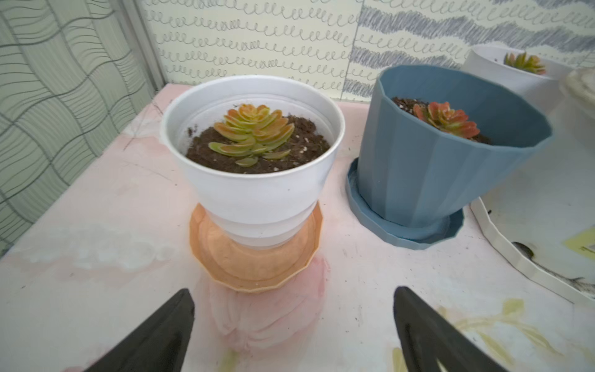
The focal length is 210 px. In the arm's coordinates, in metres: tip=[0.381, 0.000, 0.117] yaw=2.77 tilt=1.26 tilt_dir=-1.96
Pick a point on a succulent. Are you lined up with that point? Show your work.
Succulent: at (254, 135)
Going straight down, the gripper lands at: (288, 344)
Gap right in the picture ≈ -0.029 m
Gap up in the picture ≈ 0.102 m
Picture right, in the arm's axes = (cos(yaw), sin(yaw)) = (cos(2.77), sin(2.77)) = (-0.932, 0.363)
Picture up, in the arm's axes = (-sin(yaw), cos(yaw)) = (-0.363, -0.932)
Move = gap right × picture right + gap up × picture up = -0.029 × (-0.932, 0.363) + 0.102 × (-0.363, -0.932) = (-0.010, -0.106) m
New position = tip + move = (0.381, 0.000) + (-0.010, -0.106) = (0.371, -0.106) m
Length of the move = √((-0.010)² + (-0.106)²) = 0.106 m
Lined up (within 0.02 m)? 0.106 ≥ 0.02, so no
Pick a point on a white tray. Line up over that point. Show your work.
White tray: at (509, 254)
Going straight down, the gripper lands at: (288, 344)
Gap right in the picture ≈ 0.232 m
Gap up in the picture ≈ 0.071 m
Picture right, in the arm's axes = (cos(yaw), sin(yaw)) = (cos(2.77), sin(2.77)) = (-0.932, 0.363)
Picture up, in the arm's axes = (-sin(yaw), cos(yaw)) = (-0.363, -0.932)
Move = gap right × picture right + gap up × picture up = 0.232 × (-0.932, 0.363) + 0.071 × (-0.363, -0.932) = (-0.242, 0.018) m
New position = tip + move = (0.381, 0.000) + (-0.242, 0.018) = (0.139, 0.018) m
Length of the move = √((-0.242)² + 0.018²) = 0.243 m
Lined up before moving (within 0.02 m)? 0.243 ≥ 0.02, so no
